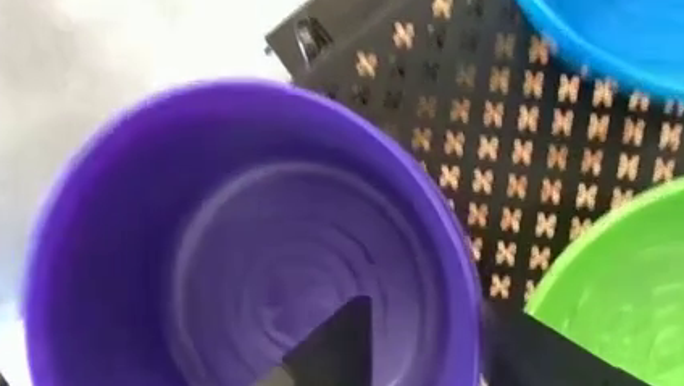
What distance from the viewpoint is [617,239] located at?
5.29 inches

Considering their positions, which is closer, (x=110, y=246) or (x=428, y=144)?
(x=110, y=246)

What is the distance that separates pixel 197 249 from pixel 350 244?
4.6cm

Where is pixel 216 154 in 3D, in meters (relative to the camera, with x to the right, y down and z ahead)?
(-0.033, -0.010, 0.146)

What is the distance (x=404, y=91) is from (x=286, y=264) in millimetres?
71

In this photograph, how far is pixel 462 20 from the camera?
17.6 cm

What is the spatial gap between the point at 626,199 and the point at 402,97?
8.1 centimetres

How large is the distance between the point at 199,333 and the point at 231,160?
0.179 feet

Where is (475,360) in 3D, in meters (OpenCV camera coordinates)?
(0.030, 0.038, 0.113)

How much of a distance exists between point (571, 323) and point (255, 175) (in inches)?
4.08

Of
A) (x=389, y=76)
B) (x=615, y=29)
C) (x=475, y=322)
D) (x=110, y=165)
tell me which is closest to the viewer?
(x=475, y=322)

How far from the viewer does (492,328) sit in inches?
3.62

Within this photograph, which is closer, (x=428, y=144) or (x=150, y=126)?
(x=150, y=126)

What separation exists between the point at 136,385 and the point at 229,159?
0.068m

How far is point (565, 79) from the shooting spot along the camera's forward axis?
168 millimetres

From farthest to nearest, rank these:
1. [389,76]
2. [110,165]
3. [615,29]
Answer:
[389,76] → [615,29] → [110,165]

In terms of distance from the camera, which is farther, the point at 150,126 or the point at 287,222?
the point at 287,222

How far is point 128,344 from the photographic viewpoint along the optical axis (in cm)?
14.9

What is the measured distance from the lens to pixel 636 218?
12.8cm

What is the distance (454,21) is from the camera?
17.7 centimetres

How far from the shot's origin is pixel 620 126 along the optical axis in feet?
0.539

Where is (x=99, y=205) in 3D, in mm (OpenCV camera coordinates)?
(-61, 4, 137)

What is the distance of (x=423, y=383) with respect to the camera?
139mm
